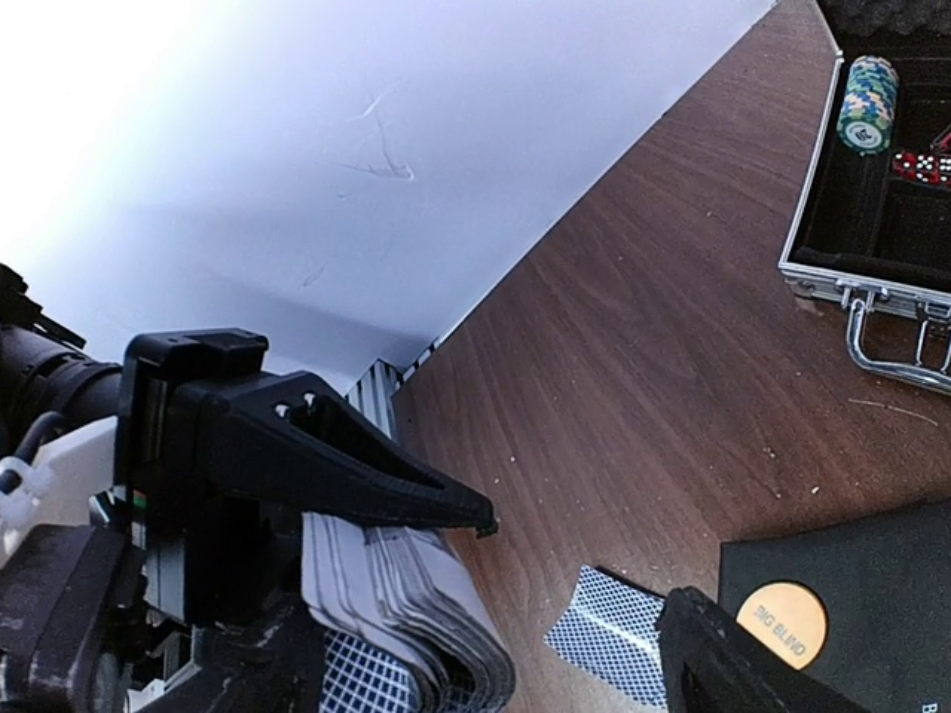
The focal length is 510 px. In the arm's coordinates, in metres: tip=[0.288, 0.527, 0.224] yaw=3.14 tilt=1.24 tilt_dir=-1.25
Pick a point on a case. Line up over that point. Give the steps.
Case: at (867, 248)
Where the gripper would land: (490, 624)
Gap right in the picture ~ 0.143 m
Gap up in the picture ~ 0.180 m
Picture right, in the arm's axes = (cos(yaw), sin(yaw)) = (cos(3.14), sin(3.14)) = (-1.000, 0.002)
Picture up, in the arm's axes = (-sin(yaw), cos(yaw)) = (-0.002, -1.000)
Move = gap right * picture right + gap up * picture up = 0.143 * (-1.000, 0.002) + 0.180 * (-0.002, -1.000) = (-0.143, -0.180) m
Goal = tip + move = (0.288, 0.527) + (-0.143, -0.180) = (0.145, 0.347) m
Length of the move = sqrt((-0.143)**2 + (-0.180)**2) = 0.230 m
Already lined up (within 0.02 m)? 0.230 >= 0.02, so no
